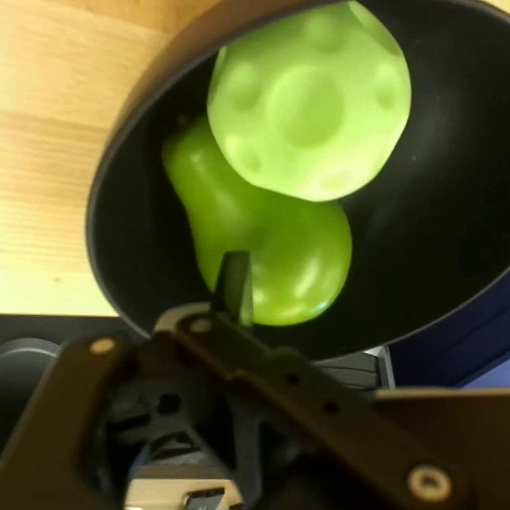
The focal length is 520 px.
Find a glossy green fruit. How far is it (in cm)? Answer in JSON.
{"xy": [288, 262], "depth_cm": 19.8}
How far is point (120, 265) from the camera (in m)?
0.182
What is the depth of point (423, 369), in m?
1.804
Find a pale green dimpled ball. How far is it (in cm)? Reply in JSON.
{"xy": [309, 105], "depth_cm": 15.2}
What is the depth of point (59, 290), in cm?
26.3
